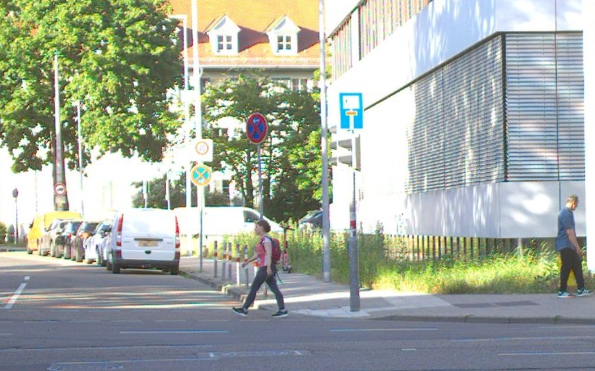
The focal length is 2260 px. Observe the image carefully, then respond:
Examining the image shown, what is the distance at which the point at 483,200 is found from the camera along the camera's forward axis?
173 ft

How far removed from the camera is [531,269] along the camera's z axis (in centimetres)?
4103

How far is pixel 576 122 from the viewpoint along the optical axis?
154ft

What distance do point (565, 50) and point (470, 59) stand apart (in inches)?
342

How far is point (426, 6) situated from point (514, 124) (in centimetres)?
1883

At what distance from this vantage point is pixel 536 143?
154 feet

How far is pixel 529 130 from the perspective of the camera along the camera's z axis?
154 feet

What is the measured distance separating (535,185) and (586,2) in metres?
3.92

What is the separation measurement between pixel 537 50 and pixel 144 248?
19.0m

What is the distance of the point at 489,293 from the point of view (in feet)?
132

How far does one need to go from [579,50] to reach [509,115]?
2.78 meters

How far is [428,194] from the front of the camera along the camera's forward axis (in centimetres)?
6362

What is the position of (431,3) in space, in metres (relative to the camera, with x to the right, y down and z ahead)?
(3.80, -5.14, 64.37)

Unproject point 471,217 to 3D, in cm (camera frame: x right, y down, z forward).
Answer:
(425, 77, 5532)

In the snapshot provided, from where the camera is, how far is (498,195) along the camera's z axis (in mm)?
50161

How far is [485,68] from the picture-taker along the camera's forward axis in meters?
53.1

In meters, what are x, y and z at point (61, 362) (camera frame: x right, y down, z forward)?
(-2.52, 1.88, 24.31)
